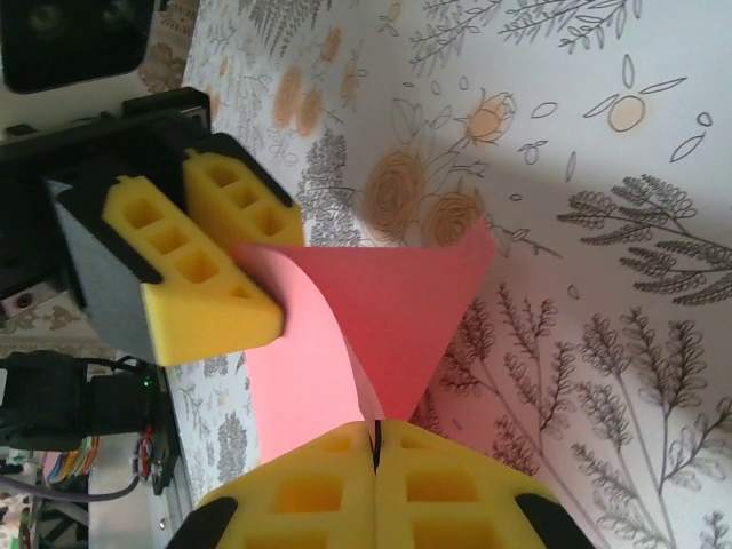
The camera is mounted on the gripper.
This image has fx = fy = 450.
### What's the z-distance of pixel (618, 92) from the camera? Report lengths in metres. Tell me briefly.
The camera sees pixel (618, 92) at a depth of 0.12 m.

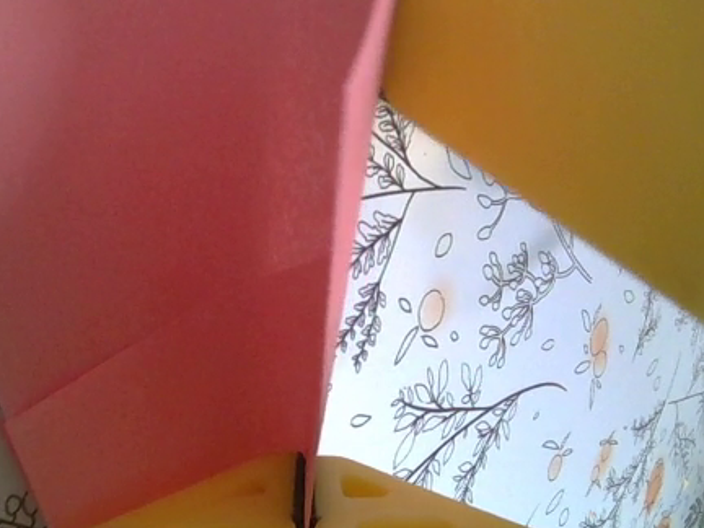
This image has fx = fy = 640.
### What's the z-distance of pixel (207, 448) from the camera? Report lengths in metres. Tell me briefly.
The camera sees pixel (207, 448) at a depth of 0.09 m.

